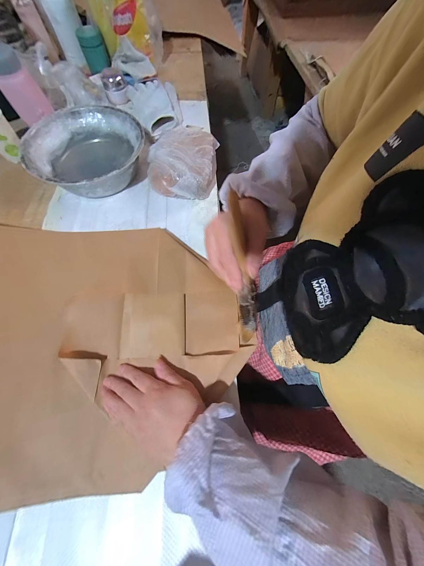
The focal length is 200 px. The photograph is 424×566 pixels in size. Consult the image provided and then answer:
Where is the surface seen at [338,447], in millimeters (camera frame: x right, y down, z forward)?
(192, 250, 305)

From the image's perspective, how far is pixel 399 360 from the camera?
0.439 ft

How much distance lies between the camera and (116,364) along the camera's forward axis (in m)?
0.298

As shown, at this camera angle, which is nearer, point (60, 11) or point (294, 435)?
point (294, 435)

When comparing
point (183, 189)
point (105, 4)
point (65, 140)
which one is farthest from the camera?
point (105, 4)

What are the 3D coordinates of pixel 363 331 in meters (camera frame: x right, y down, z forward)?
(0.115, 0.037, 0.154)

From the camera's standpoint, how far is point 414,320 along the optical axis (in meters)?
0.137

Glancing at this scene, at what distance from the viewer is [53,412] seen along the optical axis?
0.264 meters

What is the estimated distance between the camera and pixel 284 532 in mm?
161

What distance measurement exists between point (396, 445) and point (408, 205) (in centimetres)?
17.2

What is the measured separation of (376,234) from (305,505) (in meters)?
0.234

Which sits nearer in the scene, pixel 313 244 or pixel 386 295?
pixel 386 295

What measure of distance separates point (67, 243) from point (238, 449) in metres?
0.425

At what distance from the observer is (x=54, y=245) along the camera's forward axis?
373 millimetres

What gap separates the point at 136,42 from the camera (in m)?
0.567

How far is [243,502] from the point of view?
16.9 cm

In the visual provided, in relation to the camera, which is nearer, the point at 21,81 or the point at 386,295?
the point at 386,295

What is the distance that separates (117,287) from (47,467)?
0.231m

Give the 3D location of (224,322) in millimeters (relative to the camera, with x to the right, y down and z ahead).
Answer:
(20, 62, 316)

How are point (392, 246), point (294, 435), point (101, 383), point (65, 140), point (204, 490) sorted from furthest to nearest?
point (65, 140)
point (294, 435)
point (101, 383)
point (204, 490)
point (392, 246)

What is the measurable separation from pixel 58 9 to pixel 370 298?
3.196ft

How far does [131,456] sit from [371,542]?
24.3 cm

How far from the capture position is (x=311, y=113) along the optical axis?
0.928 feet
